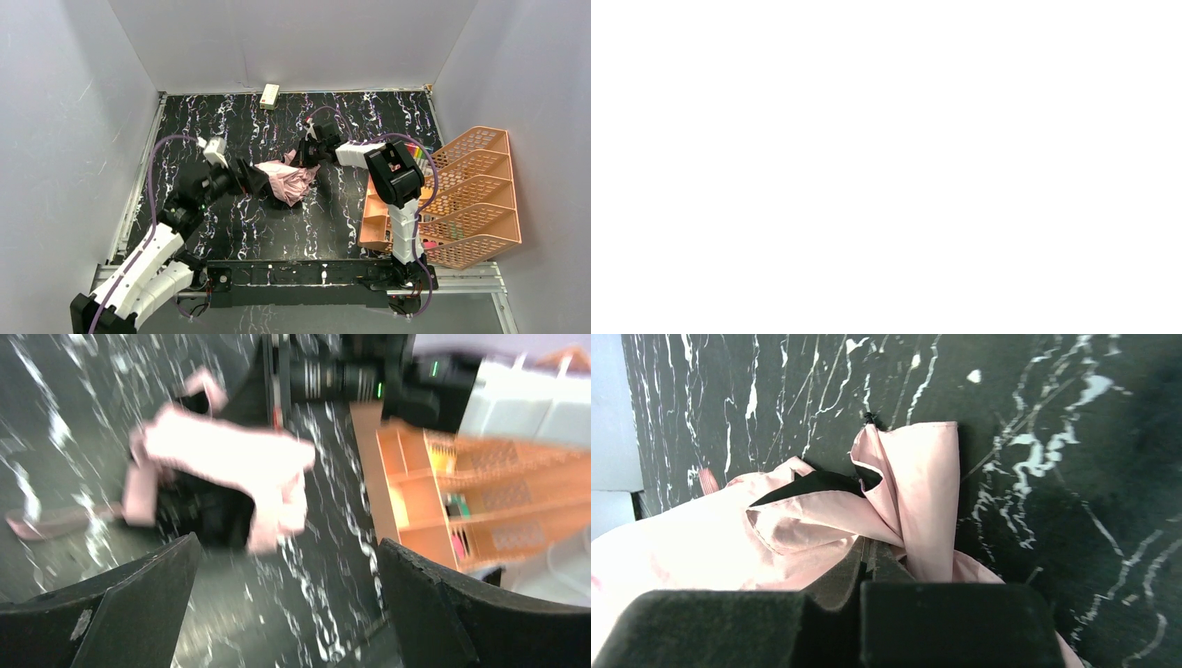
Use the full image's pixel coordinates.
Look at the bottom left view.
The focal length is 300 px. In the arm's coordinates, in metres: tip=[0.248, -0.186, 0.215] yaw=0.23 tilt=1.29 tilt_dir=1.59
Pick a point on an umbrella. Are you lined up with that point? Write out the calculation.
Umbrella: at (223, 462)
Where the gripper would land if lowered vertically: (171, 574)
Offset right in the image ≈ -0.005 m, ignoring height (the point only appears right of the landing spot because of the viewpoint)
Offset up in the image ≈ 0.073 m
Image right, in the arm's axes = (cos(yaw), sin(yaw)) = (cos(0.23), sin(0.23)) = (0.974, 0.228)
Image up, in the arm's axes = (-sin(yaw), cos(yaw)) = (-0.228, 0.974)
Move = offset right · image right + offset up · image up = -0.005 · (0.974, 0.228) + 0.073 · (-0.228, 0.974) = (-0.022, 0.070) m
New position = tip + move = (0.248, -0.186) + (-0.022, 0.070) = (0.226, -0.116) m
Length of the move = √((-0.022)² + 0.070²) = 0.073 m
Lined up (within 0.02 m)? 0.073 ≥ 0.02, so no
